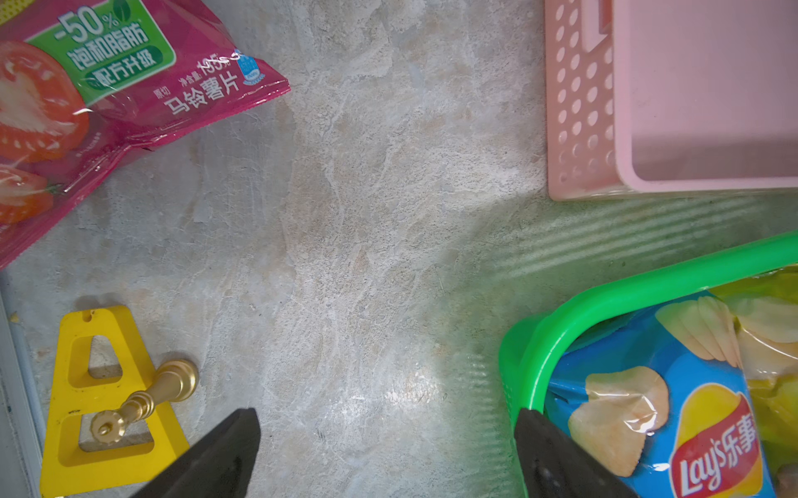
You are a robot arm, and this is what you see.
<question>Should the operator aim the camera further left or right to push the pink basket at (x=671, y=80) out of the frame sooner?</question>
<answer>left</answer>
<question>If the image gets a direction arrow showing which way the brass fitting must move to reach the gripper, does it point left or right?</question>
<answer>right</answer>
